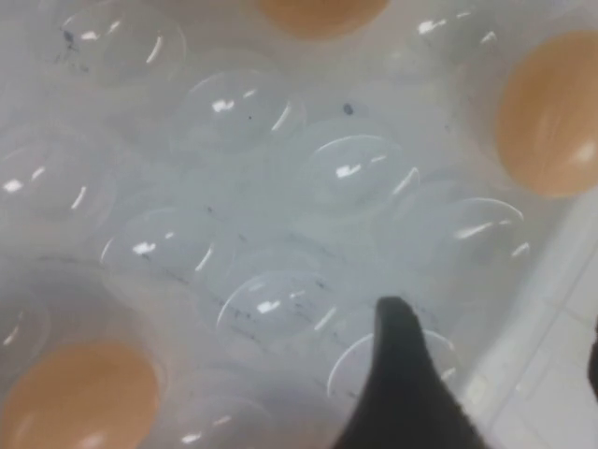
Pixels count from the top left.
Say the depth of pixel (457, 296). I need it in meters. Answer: Around 0.222 m.
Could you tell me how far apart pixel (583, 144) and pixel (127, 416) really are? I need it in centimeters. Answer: Close to 17.2 cm.
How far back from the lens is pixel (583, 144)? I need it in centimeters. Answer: Roughly 17.5 cm from the viewpoint.
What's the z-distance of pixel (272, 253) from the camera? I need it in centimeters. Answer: 22.0 cm, roughly.
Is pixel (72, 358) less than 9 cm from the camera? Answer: no
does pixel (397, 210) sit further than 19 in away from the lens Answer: no
